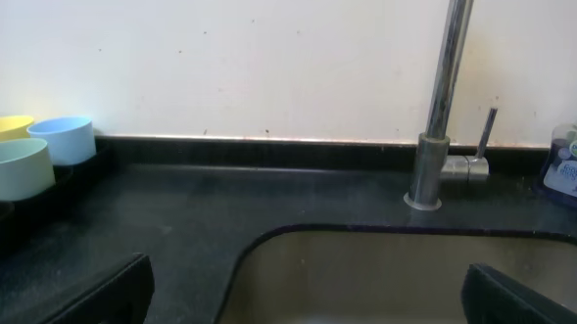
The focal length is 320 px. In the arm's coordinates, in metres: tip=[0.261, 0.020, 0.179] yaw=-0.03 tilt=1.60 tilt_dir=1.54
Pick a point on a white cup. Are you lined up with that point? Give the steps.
White cup: at (25, 168)
Spot straight below the gripper: below the picture
Gap right in the picture: about -0.327 m
Gap up in the picture: about 0.239 m
Picture right, in the arm's axes = (cos(yaw), sin(yaw)) = (cos(-0.03), sin(-0.03)) = (1.000, -0.030)
Picture up, in the arm's axes = (-sin(yaw), cos(yaw)) = (0.030, 1.000)
Move = gap right * picture right + gap up * picture up = -0.327 * (1.000, -0.030) + 0.239 * (0.030, 1.000) = (-0.320, 0.249) m
New position = tip + move = (0.261, 0.020) + (-0.320, 0.249) = (-0.059, 0.269) m
Length of the move = sqrt((-0.320)^2 + 0.249^2) = 0.405 m
Lined up (within 0.02 m)? 0.405 >= 0.02, so no
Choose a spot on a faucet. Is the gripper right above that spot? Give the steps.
Faucet: at (437, 166)
Spot straight below the gripper: below the picture
Gap right in the picture: about 0.147 m
Gap up in the picture: about 0.274 m
Picture right, in the arm's axes = (cos(yaw), sin(yaw)) = (cos(-0.03), sin(-0.03)) = (1.000, -0.030)
Picture up, in the arm's axes = (-sin(yaw), cos(yaw)) = (0.030, 1.000)
Move = gap right * picture right + gap up * picture up = 0.147 * (1.000, -0.030) + 0.274 * (0.030, 1.000) = (0.155, 0.270) m
New position = tip + move = (0.261, 0.020) + (0.155, 0.270) = (0.416, 0.290) m
Length of the move = sqrt(0.155^2 + 0.270^2) = 0.311 m
Lined up (within 0.02 m)? 0.311 >= 0.02, so no
